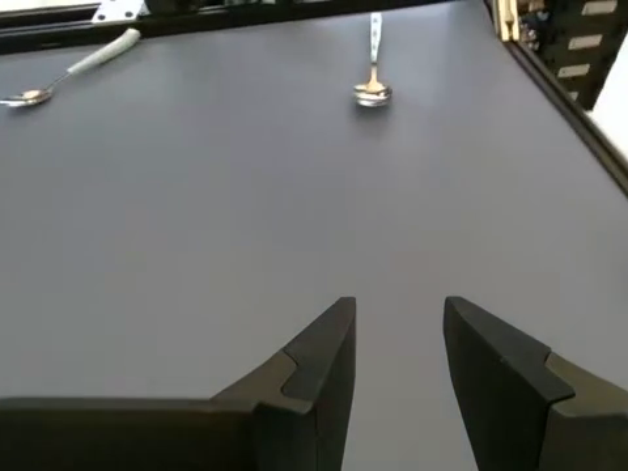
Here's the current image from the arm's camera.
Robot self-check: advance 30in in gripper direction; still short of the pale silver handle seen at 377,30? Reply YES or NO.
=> NO.
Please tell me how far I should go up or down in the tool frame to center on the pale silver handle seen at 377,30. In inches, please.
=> Up by 4.4in.
